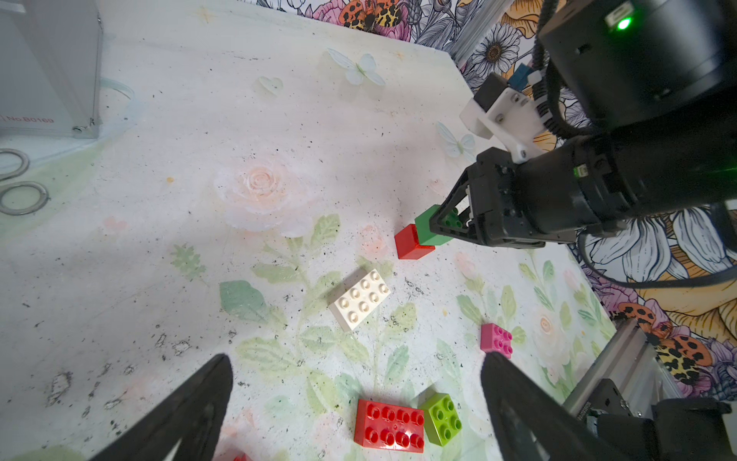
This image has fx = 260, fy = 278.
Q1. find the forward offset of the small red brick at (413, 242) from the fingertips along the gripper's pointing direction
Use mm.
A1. About 208 millimetres, forward only.

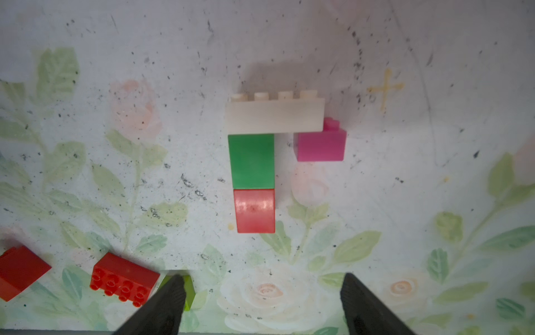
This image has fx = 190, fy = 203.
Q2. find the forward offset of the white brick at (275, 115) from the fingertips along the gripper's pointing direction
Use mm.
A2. About 62 millimetres, forward only.

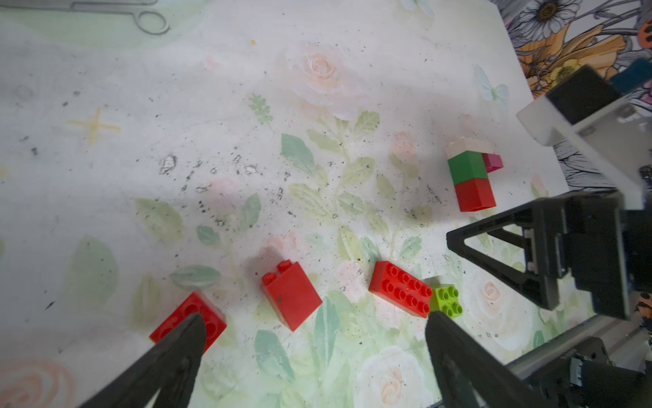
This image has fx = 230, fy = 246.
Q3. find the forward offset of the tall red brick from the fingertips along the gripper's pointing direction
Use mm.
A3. About 64 millimetres, forward only.

